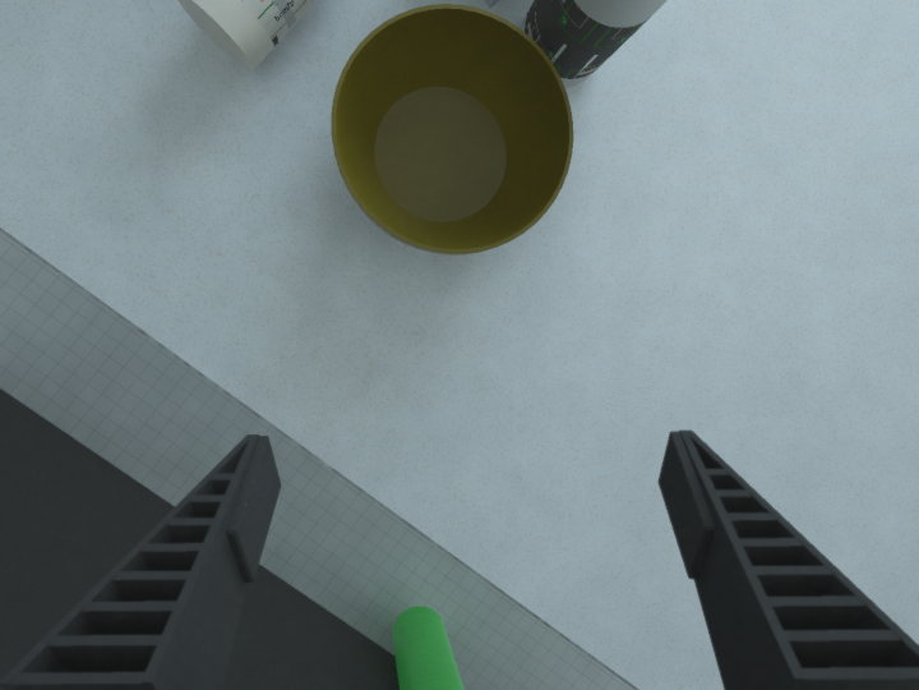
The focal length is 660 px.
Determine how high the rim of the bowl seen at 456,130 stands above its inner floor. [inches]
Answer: 1.9
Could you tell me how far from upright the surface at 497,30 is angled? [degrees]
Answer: 4
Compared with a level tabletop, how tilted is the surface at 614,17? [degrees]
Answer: 89
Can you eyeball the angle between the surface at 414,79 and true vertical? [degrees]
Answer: 43
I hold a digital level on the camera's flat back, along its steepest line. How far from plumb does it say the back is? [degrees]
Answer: 80
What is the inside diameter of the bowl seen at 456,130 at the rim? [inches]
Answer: 4.3
